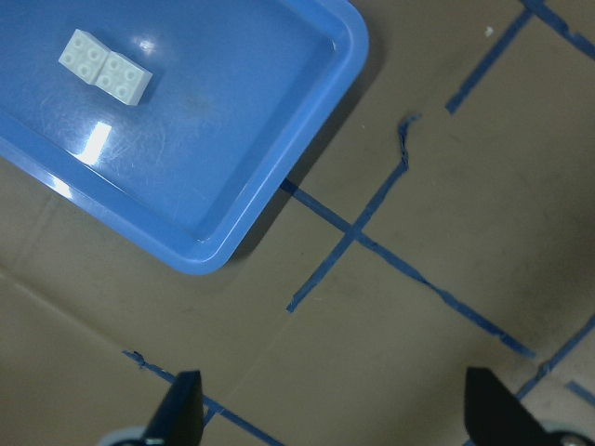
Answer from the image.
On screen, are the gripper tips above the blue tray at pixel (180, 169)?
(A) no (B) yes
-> A
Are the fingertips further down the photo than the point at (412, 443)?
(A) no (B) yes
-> A
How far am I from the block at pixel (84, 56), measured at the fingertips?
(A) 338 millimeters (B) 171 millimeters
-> A
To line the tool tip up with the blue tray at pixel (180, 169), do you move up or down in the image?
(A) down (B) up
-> B
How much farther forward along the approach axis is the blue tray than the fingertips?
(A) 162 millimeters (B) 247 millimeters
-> B
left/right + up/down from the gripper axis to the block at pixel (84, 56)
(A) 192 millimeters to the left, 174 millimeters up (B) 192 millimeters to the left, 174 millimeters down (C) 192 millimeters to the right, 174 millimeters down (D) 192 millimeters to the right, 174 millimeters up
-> A
